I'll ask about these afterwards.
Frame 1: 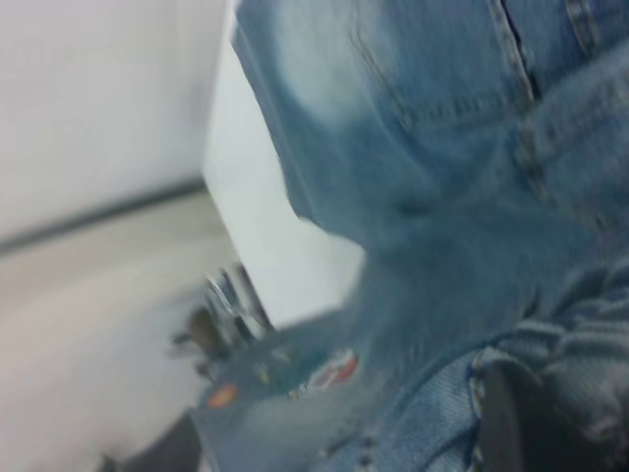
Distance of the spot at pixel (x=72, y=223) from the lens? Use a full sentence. The spot at pixel (x=72, y=223) lies at roughly 42.6 inches from the camera.
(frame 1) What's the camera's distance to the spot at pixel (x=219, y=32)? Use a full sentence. The z-distance from the camera to the spot at pixel (x=219, y=32) is 24.9 inches.
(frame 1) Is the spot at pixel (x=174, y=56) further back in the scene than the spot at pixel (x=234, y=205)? no
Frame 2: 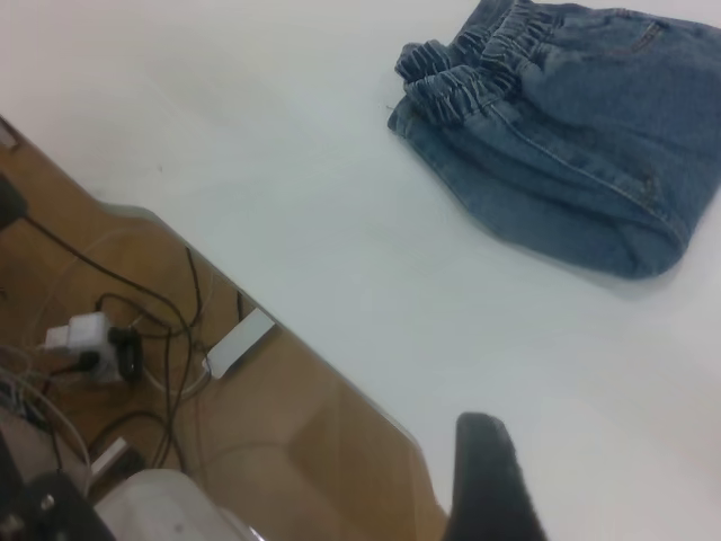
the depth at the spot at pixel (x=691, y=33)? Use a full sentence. In camera coordinates, the spot at pixel (x=691, y=33) has a depth of 21.0 inches.
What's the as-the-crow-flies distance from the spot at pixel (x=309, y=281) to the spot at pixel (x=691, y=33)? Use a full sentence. The vector from the spot at pixel (x=309, y=281) to the spot at pixel (x=691, y=33) has a length of 13.9 inches.
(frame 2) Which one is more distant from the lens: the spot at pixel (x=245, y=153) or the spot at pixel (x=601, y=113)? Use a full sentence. Of the spot at pixel (x=245, y=153) and the spot at pixel (x=601, y=113), the more distant from the viewpoint is the spot at pixel (x=245, y=153).
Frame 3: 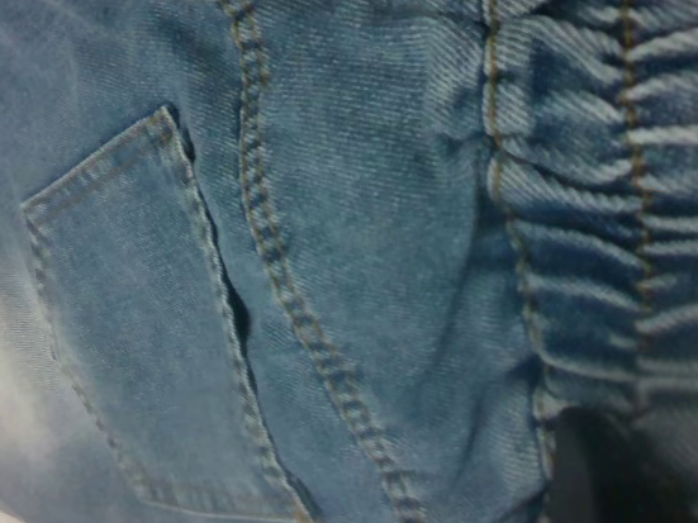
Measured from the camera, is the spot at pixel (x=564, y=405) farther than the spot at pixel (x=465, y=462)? no
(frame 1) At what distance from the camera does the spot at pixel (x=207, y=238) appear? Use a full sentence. In camera coordinates, the spot at pixel (x=207, y=238) has a depth of 42.9 inches.
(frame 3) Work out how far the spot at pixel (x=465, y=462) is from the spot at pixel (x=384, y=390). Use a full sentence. From the spot at pixel (x=465, y=462) to the spot at pixel (x=384, y=390) it is 0.9 inches.
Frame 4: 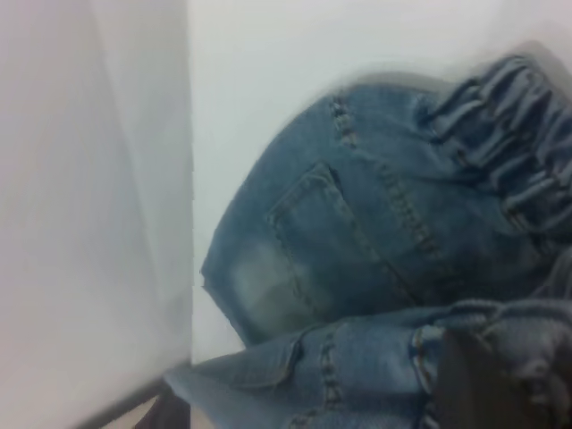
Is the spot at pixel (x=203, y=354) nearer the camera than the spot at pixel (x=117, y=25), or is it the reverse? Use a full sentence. In the comparison between the spot at pixel (x=203, y=354) and the spot at pixel (x=117, y=25), the closer to the camera is the spot at pixel (x=117, y=25).
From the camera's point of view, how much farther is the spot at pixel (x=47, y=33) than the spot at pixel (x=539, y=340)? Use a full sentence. Along the optical axis, the spot at pixel (x=47, y=33) is offset behind the spot at pixel (x=539, y=340) by 9.0 inches.
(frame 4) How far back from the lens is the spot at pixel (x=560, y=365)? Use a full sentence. The image puts the spot at pixel (x=560, y=365) at a depth of 4.1 inches.
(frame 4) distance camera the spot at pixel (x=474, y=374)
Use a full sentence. The range from the camera to the spot at pixel (x=474, y=374) is 3.8 inches.
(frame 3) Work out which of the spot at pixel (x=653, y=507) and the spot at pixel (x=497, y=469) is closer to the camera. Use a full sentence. Of the spot at pixel (x=653, y=507) and the spot at pixel (x=497, y=469), the shallower in depth is the spot at pixel (x=653, y=507).
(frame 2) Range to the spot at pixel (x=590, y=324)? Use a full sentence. By my estimate, the spot at pixel (x=590, y=324) is 18.7 inches from the camera.
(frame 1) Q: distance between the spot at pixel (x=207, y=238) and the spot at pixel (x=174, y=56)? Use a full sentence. The spot at pixel (x=207, y=238) and the spot at pixel (x=174, y=56) sit about 16.6 inches from each other.
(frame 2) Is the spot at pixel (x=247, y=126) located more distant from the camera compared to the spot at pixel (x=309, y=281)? yes
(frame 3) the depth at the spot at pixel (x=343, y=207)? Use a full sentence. In camera coordinates, the spot at pixel (x=343, y=207) has a depth of 5.9 inches.
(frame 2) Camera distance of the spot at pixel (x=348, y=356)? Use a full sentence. By my estimate, the spot at pixel (x=348, y=356) is 19.4 inches from the camera.
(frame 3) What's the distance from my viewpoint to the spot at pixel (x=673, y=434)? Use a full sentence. The camera is separated from the spot at pixel (x=673, y=434) by 4.7 inches.
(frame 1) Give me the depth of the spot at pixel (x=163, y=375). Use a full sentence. The spot at pixel (x=163, y=375) has a depth from the camera of 118.6 inches.
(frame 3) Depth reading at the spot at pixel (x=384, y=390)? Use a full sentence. Measured from the camera, the spot at pixel (x=384, y=390) is 6.4 inches away.
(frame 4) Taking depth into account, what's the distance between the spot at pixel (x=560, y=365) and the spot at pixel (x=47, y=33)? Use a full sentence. The 3D distance between the spot at pixel (x=560, y=365) and the spot at pixel (x=47, y=33) comes to 13.4 inches.
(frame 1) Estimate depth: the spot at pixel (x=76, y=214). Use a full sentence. The range from the camera to the spot at pixel (x=76, y=214) is 41.4 inches.
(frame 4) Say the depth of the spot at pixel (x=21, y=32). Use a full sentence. Along the camera's viewing axis, the spot at pixel (x=21, y=32) is 13.1 inches out.
